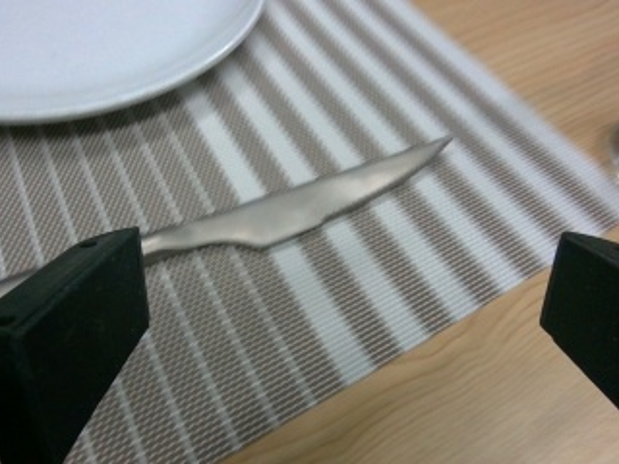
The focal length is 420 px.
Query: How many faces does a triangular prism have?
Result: Five
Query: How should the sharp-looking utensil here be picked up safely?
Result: Grasp it by the handle and keep the blade pointed away from people.
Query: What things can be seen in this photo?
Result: Knife, white plate, striped placemat, wooden table, gripper fingers
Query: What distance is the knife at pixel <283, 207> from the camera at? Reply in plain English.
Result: Somewhere near 165 mm.
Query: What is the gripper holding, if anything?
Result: Nothing
